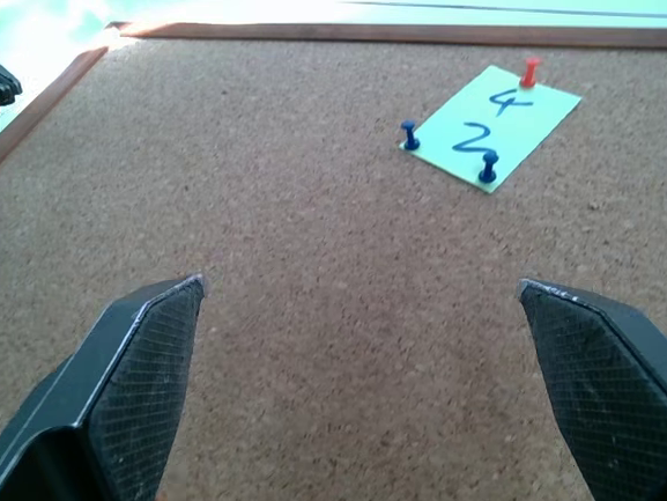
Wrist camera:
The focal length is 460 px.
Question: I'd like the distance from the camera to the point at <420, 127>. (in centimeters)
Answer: It's about 22.8 cm away.

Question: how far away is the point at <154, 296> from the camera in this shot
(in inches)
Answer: About 3.2 in from the camera.

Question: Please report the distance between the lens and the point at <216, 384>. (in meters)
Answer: Maybe 0.168 m.

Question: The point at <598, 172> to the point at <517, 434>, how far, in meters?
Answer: Estimated: 0.118 m.

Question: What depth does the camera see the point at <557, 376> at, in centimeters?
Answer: It's about 8.7 cm away.

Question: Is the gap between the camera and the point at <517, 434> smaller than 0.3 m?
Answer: Yes.

